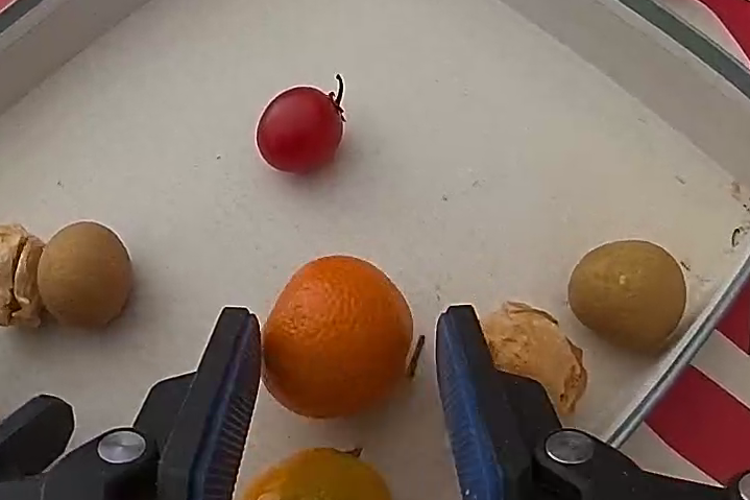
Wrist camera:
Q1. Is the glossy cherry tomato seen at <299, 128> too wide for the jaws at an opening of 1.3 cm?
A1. Yes

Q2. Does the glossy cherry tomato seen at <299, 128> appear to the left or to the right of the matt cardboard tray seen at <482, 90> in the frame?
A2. left

